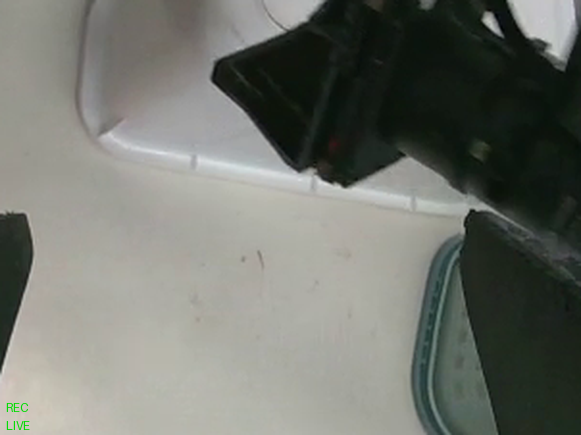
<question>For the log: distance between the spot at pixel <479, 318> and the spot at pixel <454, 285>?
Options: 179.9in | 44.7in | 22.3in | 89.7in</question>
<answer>22.3in</answer>
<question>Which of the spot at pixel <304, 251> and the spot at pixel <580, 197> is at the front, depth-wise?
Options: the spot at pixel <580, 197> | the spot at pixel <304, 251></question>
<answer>the spot at pixel <580, 197></answer>
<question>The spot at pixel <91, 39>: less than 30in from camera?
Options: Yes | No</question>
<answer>Yes</answer>
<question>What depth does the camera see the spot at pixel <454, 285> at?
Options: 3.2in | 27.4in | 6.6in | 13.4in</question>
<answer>27.4in</answer>
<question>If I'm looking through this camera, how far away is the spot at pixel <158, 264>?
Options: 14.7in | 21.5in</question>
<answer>21.5in</answer>
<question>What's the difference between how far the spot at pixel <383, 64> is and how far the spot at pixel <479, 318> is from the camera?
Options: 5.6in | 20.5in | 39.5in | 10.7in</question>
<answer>5.6in</answer>
